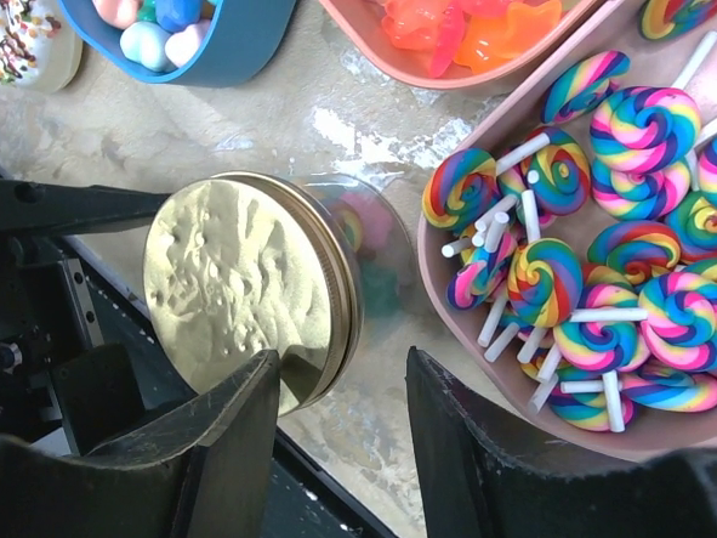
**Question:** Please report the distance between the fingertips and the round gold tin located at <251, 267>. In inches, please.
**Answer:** 1.5 in.

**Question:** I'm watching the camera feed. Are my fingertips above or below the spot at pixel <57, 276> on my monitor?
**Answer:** Below.

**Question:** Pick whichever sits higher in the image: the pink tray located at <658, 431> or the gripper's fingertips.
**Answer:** The gripper's fingertips.

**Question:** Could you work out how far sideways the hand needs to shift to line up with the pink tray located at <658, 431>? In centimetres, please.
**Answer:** 8.6 cm right.

